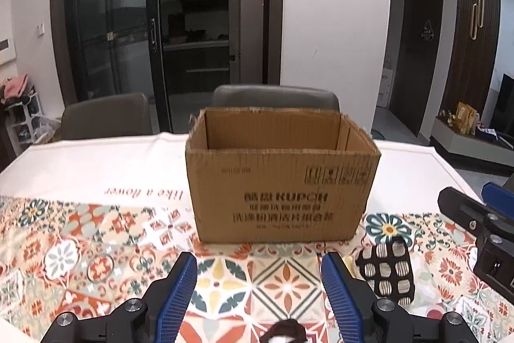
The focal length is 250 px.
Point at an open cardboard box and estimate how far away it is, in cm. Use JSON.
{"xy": [281, 193], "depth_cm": 30.2}
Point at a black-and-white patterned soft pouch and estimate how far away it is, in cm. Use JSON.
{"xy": [386, 273], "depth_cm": 26.8}
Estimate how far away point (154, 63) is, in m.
1.321
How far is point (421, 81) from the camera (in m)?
2.298
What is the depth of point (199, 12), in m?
2.741
